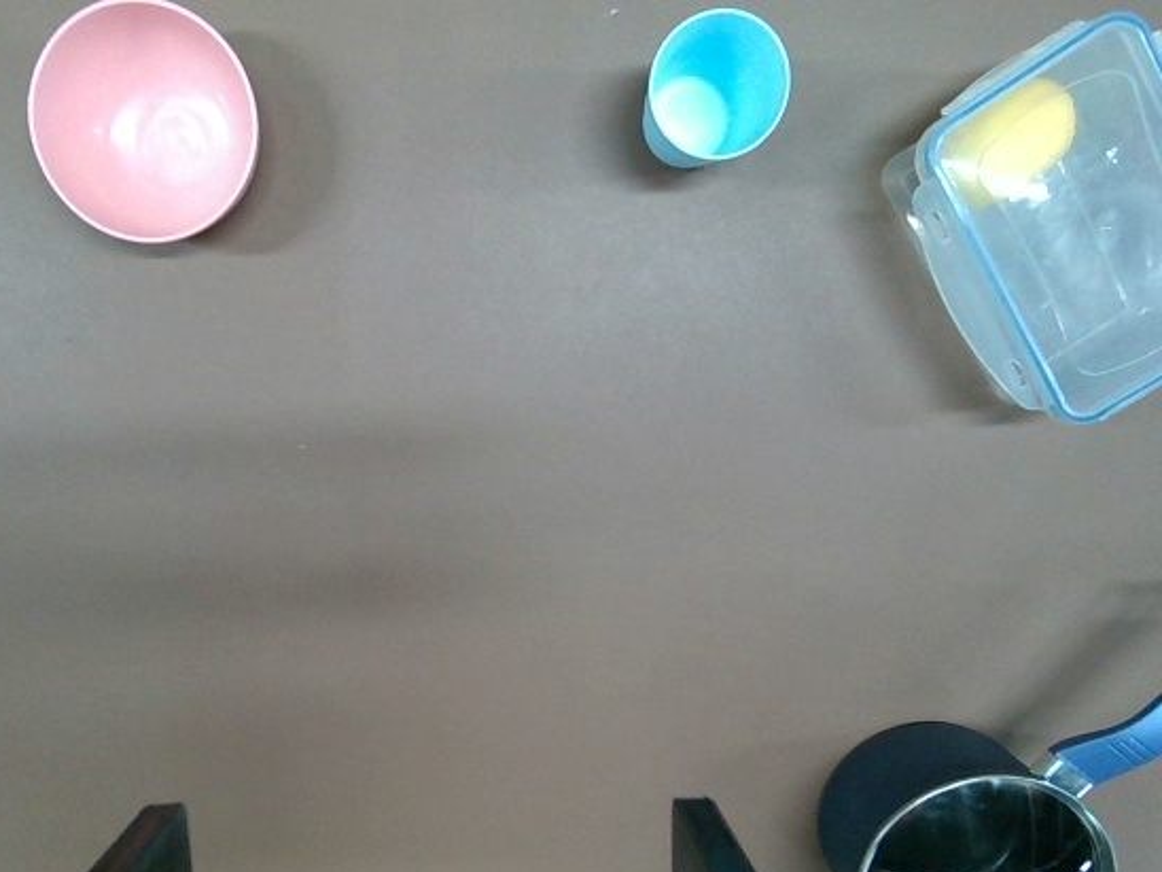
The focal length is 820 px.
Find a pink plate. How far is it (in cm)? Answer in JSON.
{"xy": [141, 107], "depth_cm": 52.0}
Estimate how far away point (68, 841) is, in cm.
64.5
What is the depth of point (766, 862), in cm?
63.4
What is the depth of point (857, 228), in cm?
53.7
